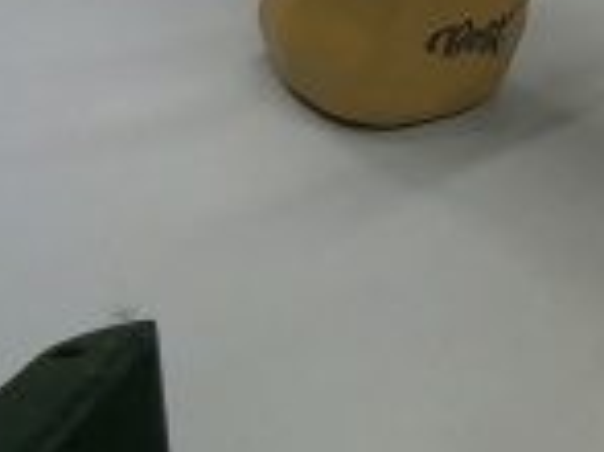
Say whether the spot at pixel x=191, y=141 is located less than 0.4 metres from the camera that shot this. Yep
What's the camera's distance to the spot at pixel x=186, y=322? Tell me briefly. 0.210 metres, roughly.
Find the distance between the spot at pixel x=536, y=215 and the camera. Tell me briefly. Depth: 0.260 metres.
